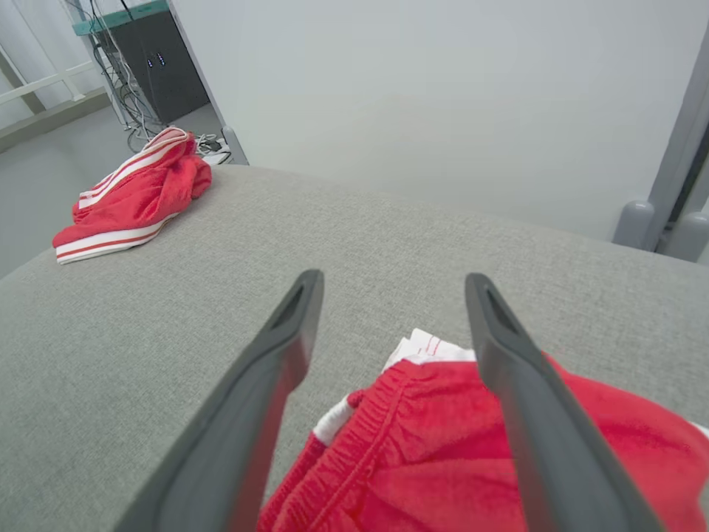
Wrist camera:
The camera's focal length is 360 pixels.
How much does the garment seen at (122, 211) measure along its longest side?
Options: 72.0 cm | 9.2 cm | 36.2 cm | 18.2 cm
18.2 cm
